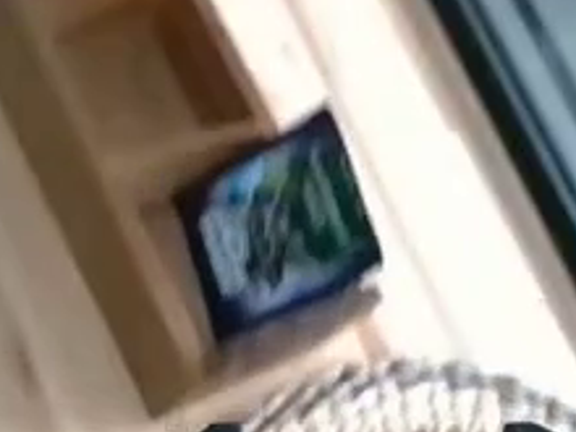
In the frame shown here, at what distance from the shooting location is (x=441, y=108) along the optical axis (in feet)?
1.49

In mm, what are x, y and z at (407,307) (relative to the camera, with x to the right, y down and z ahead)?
(55, 42, 384)

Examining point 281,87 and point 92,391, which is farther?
point 281,87

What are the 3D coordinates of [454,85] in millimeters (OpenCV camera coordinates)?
(90, -69, 465)

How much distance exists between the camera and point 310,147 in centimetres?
31.6

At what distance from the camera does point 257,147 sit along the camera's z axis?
0.33m

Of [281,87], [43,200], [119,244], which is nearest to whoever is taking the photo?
[119,244]

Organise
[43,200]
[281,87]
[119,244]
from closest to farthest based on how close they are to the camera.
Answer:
[119,244]
[43,200]
[281,87]

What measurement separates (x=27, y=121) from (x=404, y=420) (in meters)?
0.19

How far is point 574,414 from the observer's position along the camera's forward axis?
1.290 ft

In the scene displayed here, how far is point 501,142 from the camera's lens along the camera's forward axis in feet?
1.51

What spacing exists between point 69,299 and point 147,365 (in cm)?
4.1

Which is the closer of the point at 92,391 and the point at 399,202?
the point at 92,391

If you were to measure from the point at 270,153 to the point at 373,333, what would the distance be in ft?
0.32

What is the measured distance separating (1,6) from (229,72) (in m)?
0.09

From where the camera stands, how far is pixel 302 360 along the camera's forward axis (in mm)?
346

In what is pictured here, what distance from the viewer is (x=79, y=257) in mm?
319

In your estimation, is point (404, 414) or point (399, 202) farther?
point (399, 202)

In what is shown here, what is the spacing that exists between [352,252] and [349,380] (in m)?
0.07

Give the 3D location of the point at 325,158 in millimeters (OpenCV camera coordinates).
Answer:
(14, -20, 311)

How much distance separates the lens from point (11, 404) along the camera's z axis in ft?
0.94

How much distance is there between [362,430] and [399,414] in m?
0.02

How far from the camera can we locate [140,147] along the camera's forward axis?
1.144 feet
